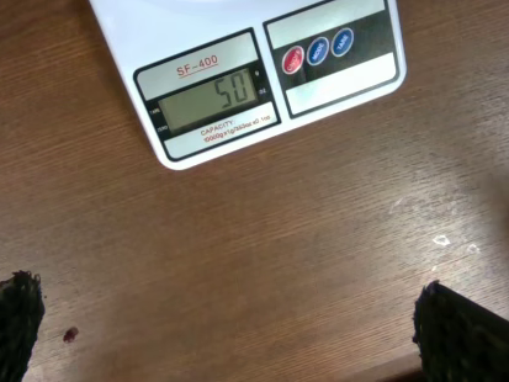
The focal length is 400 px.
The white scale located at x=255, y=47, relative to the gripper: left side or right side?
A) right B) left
A
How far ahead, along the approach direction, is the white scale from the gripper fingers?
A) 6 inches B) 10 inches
A
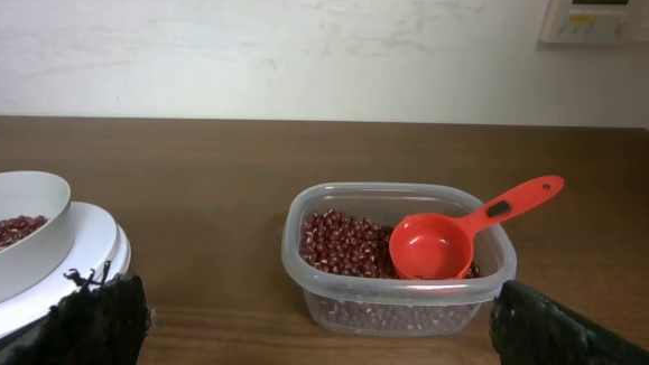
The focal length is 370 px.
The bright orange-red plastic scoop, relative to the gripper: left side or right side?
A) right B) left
A
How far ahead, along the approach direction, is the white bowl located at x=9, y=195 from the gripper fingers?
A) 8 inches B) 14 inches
A
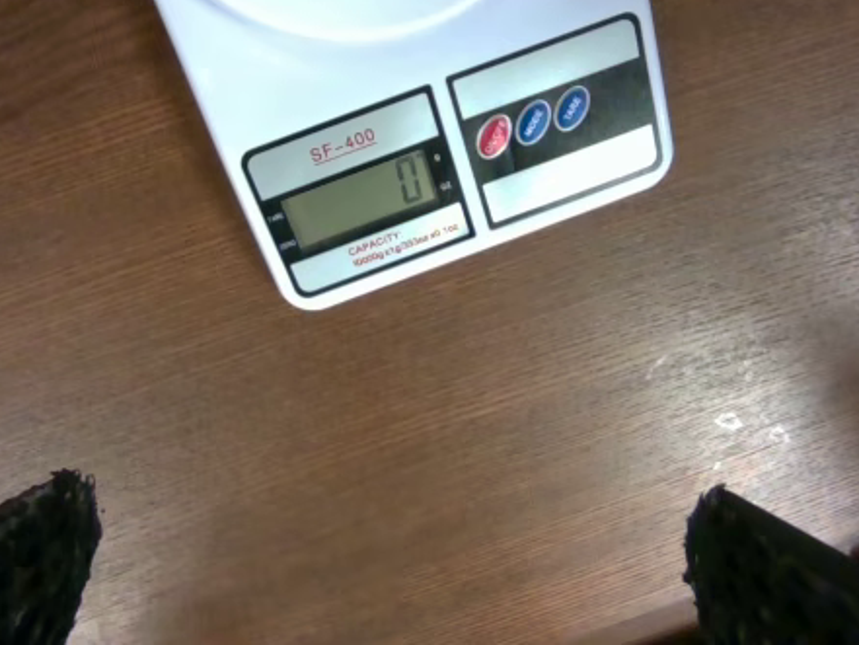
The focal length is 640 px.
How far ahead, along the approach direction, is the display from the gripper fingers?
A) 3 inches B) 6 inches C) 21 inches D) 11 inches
B
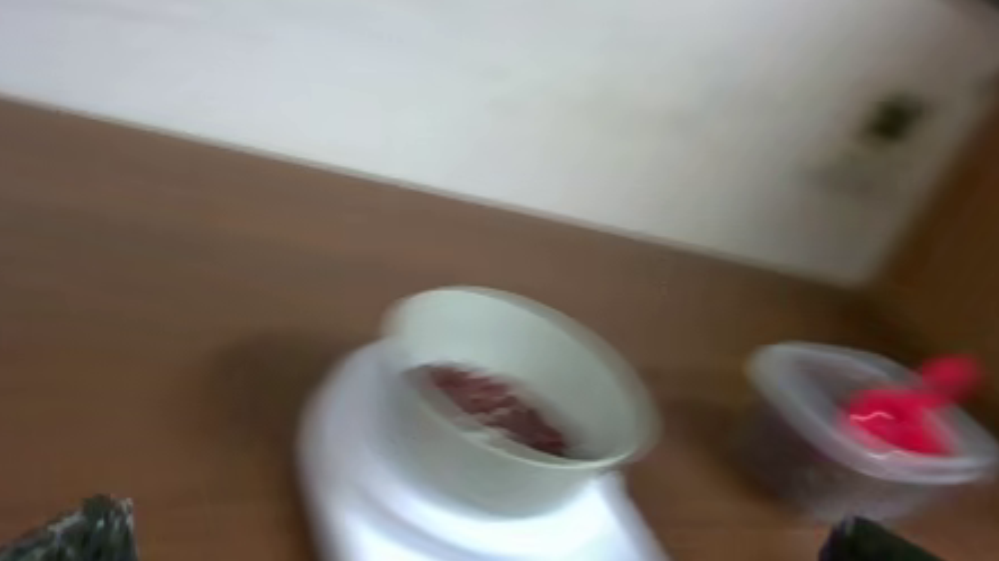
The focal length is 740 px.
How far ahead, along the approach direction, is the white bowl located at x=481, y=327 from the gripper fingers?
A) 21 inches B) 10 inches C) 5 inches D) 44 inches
B
